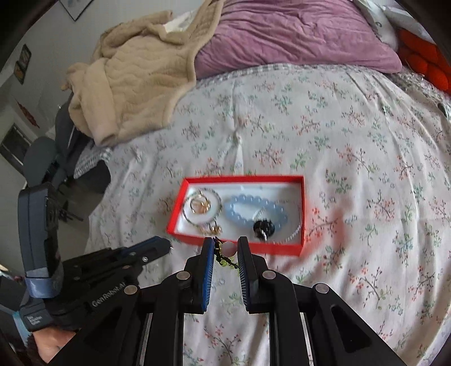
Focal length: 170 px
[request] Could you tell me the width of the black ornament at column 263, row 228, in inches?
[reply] About 1.0 inches.
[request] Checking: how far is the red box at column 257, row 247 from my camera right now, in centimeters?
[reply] About 19.9 centimeters.
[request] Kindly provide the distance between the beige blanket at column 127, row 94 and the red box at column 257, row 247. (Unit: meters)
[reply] About 0.729 meters.
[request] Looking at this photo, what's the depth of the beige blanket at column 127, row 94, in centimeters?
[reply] About 53.0 centimeters.
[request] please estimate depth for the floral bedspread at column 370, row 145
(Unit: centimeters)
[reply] About 22.8 centimeters.
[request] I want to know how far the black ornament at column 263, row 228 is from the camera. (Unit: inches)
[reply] About 7.5 inches.
